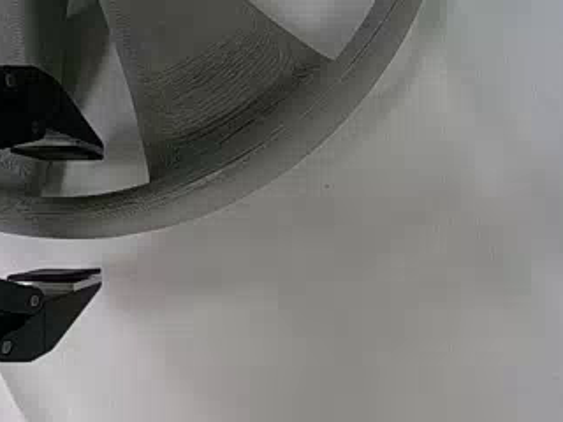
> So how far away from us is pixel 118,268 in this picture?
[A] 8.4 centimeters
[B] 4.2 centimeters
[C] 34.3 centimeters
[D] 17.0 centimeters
[D] 17.0 centimeters
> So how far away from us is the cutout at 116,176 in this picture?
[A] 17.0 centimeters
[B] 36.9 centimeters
[A] 17.0 centimeters
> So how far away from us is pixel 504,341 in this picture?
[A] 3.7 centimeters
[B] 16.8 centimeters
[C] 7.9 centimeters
[B] 16.8 centimeters
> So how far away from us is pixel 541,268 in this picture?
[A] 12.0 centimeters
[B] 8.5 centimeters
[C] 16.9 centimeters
[C] 16.9 centimeters
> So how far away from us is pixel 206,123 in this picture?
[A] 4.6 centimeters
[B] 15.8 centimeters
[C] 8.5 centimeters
[B] 15.8 centimeters
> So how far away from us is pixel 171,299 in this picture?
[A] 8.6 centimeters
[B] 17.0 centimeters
[B] 17.0 centimeters
